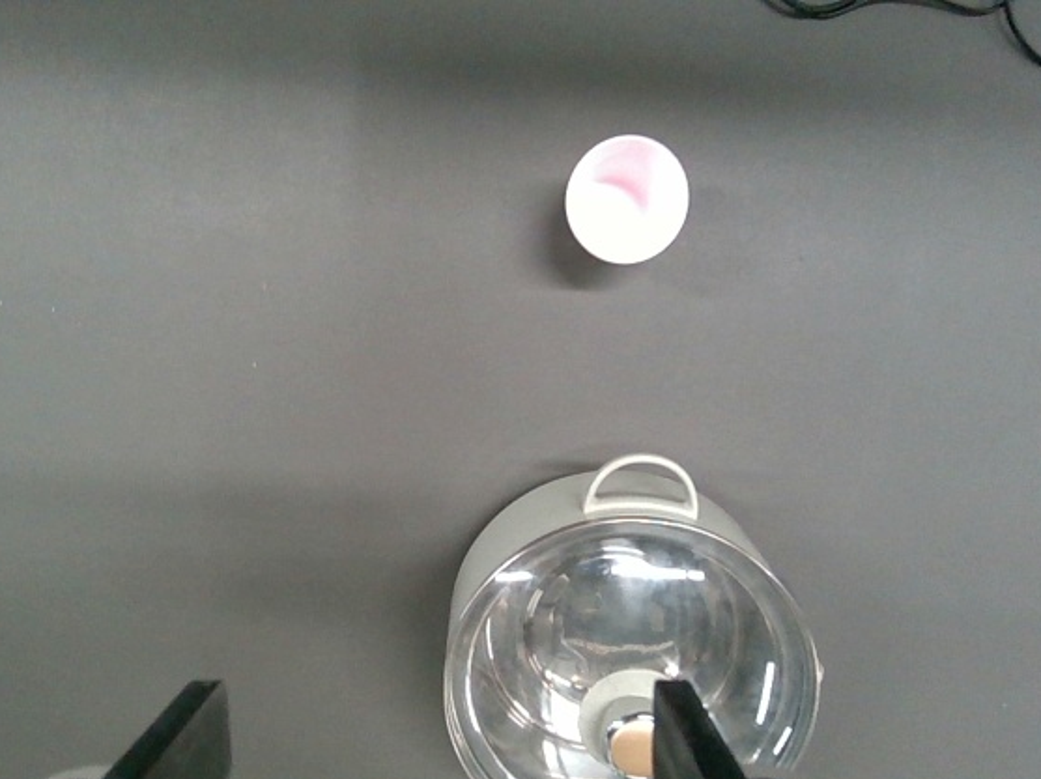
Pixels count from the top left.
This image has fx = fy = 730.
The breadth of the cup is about 8.0 cm.
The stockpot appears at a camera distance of 42.7 cm.
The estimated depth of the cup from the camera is 52.3 cm.
